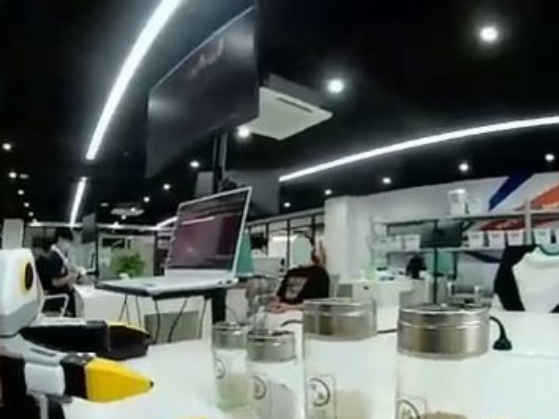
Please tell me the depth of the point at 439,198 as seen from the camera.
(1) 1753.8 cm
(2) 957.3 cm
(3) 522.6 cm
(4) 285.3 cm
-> 3
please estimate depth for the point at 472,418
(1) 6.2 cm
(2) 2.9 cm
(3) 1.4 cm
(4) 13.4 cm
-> 4
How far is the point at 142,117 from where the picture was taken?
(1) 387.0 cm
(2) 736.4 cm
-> 1
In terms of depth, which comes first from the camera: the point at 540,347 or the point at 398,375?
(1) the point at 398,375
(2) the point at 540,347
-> 1
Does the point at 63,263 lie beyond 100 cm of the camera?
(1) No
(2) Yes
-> 2
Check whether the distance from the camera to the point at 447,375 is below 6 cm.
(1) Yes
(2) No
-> 2
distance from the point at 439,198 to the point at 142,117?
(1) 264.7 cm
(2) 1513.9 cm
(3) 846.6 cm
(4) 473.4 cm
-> 4
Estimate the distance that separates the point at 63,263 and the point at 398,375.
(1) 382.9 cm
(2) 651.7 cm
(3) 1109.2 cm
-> 1
